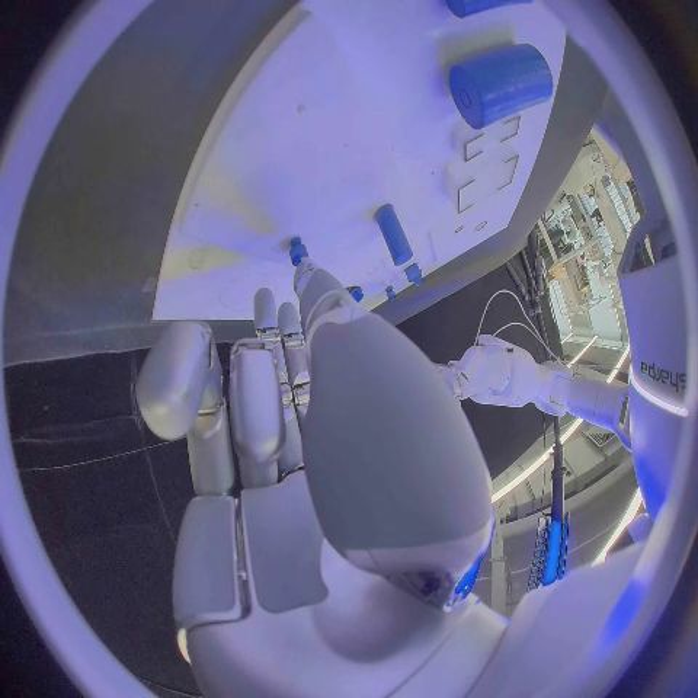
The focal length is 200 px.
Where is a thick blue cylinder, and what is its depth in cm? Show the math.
Location: (386, 217)
Edge pixels: (382, 207), (405, 261)
Size in the image = sqrt((405 - 382)**2 + (261 - 207)**2) = 59 px
True size ~ 4.0 cm
Distance from the camera = focal length * true size / size in the image = 200 * 4.0 / 59 = 13.6 cm
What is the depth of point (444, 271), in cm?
39.2
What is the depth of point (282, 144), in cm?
7.6
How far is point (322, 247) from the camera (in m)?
0.17
